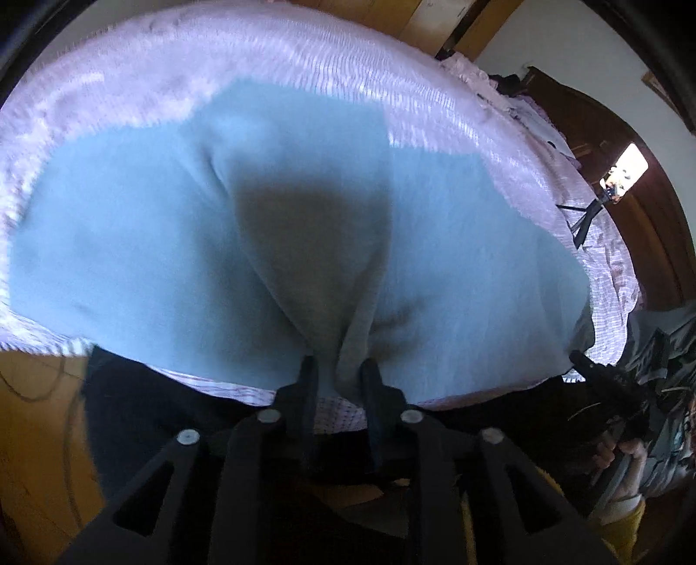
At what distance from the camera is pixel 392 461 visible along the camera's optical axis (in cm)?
6.3

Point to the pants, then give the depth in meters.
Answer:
[130, 243], 0.112 meters

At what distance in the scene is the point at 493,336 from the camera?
0.195 metres

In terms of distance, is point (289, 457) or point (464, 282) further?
point (464, 282)

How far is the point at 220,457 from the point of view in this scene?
0.065 meters

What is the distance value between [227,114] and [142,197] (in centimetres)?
8.6

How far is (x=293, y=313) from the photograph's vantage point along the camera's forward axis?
142 mm

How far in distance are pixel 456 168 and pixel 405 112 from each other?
11.4cm

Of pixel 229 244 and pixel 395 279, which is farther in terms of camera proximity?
pixel 395 279

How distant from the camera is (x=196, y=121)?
13.7 cm

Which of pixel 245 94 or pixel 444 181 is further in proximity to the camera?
pixel 444 181

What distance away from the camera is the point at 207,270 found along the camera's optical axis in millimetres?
127

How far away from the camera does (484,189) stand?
0.746 feet

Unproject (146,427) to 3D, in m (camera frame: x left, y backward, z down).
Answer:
(0.110, -0.110, 0.076)

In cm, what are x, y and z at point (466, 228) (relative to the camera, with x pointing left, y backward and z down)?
(-11.0, -20.4, -5.7)

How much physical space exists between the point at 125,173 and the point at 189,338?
114 millimetres

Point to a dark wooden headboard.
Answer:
(609,144)

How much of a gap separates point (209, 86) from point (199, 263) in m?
0.171

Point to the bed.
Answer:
(270, 57)

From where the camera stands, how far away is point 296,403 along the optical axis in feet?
0.278
